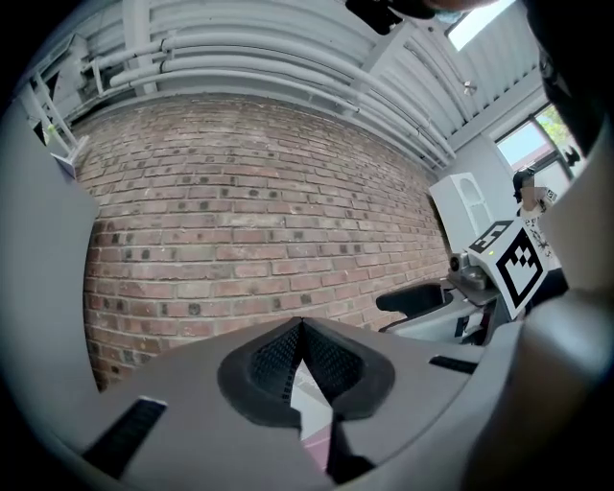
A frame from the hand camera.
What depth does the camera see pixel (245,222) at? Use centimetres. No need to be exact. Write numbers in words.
Fifty centimetres.
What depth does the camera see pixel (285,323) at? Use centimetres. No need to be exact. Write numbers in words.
Ten centimetres.
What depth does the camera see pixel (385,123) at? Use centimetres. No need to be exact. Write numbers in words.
One hundred nine centimetres.
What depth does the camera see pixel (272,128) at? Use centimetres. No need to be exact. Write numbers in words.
Seventy centimetres.
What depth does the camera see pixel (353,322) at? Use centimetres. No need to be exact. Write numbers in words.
Fifty-four centimetres.
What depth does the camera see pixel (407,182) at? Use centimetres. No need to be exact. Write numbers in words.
One hundred twelve centimetres.
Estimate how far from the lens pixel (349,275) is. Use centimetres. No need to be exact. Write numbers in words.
Fifty-nine centimetres.
